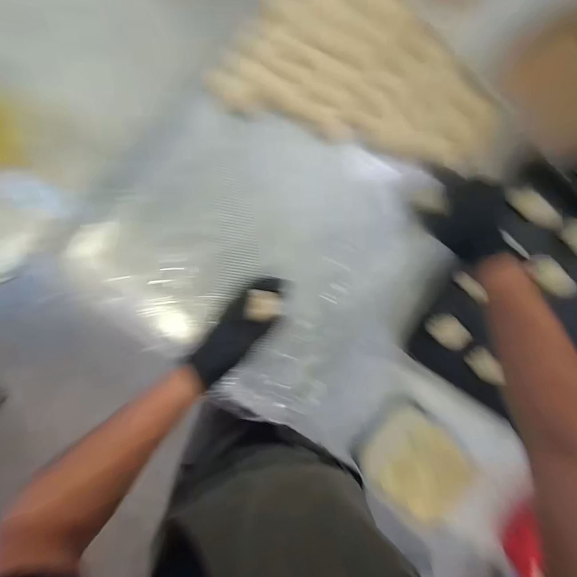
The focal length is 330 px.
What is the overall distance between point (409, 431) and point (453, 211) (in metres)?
0.381

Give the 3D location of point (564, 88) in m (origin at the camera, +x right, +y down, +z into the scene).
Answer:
(0.389, -0.281, 0.467)

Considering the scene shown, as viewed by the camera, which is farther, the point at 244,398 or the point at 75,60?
the point at 75,60

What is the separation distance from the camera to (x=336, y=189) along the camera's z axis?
0.493 m

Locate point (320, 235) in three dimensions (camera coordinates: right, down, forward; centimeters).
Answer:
(4.8, -8.0, 50.4)

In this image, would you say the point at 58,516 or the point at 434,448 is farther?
the point at 434,448

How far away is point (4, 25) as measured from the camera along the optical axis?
476mm

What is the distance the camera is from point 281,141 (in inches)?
18.99

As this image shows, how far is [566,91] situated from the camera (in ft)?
1.547

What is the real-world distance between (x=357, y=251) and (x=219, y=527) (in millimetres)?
383

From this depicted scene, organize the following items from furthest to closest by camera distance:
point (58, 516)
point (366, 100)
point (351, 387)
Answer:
point (351, 387)
point (366, 100)
point (58, 516)

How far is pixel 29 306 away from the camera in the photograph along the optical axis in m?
1.469

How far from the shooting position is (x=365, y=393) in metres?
0.542

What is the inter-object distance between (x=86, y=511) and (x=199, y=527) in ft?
0.394

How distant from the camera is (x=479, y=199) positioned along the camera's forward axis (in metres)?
0.429

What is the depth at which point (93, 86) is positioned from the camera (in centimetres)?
56.8

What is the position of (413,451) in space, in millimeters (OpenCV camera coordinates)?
(219, 285, 580)

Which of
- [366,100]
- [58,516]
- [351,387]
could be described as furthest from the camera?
[351,387]

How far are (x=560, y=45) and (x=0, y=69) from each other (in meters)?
0.766

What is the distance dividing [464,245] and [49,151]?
26.08 inches

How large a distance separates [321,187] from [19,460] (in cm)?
179.8

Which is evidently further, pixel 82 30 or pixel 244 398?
pixel 82 30

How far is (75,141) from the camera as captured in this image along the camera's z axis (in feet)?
1.857
